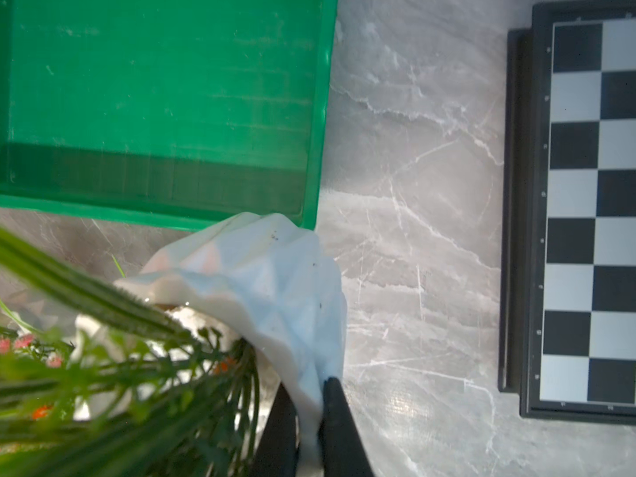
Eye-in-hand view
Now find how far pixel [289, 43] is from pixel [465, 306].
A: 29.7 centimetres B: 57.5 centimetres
A

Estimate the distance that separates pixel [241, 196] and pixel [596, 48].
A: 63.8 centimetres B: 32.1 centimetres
B

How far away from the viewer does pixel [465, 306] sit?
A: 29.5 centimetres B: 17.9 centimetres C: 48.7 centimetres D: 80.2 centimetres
A

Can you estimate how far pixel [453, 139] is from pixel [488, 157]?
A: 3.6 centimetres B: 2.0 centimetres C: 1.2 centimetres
A

